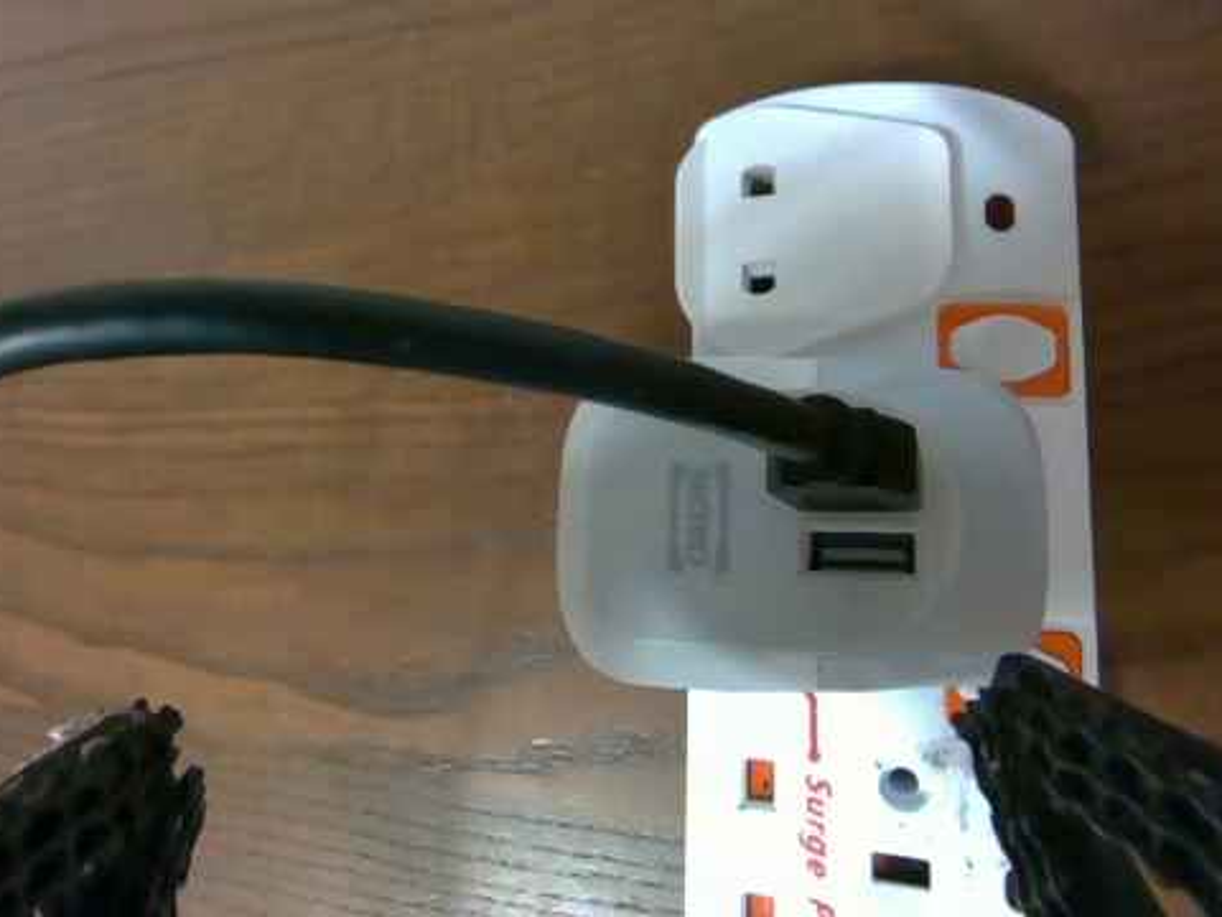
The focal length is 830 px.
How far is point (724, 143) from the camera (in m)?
0.154
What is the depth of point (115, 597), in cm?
23.5
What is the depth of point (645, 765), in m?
0.174
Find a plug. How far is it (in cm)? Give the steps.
Location: (731, 589)
Endpoints: (561, 523), (1045, 523)
Span in the image = 1045 − 561 = 484 px
Real span ≈ 6.6 cm
Distance = focal length × real span ÷ span in the image = 830 × 6.6 ÷ 484 = 11.3 cm
